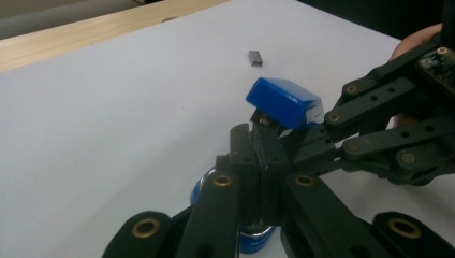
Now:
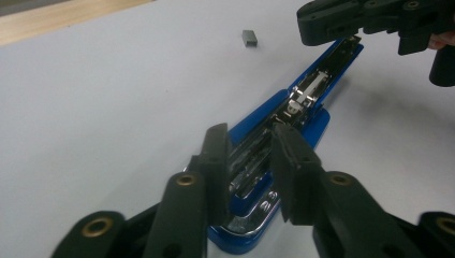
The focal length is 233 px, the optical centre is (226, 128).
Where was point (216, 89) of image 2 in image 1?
[225, 105]
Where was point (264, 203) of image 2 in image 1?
hidden
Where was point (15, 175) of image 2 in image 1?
[51, 180]
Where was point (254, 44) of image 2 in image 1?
[260, 64]
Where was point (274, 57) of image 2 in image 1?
[277, 76]
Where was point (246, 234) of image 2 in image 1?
[253, 235]
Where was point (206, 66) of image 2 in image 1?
[216, 83]
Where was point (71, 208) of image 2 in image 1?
[100, 210]
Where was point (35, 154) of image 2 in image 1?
[67, 161]
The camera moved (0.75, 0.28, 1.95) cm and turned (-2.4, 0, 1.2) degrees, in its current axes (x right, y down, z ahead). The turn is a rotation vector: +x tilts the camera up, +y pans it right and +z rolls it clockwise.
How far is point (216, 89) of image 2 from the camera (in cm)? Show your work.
Same point in image 1: (225, 105)
Lens distortion: small
Without the rotation = (225, 105) rotated by (2.4, 0, -1.2) degrees = (224, 95)
Shift in x = 224 - 216 = 8 px, too small to triangulate
Estimated depth ≈ 20.5 cm
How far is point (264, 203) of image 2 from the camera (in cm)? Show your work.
Same point in image 1: hidden, so can't triangulate
Estimated depth ≈ 12.3 cm
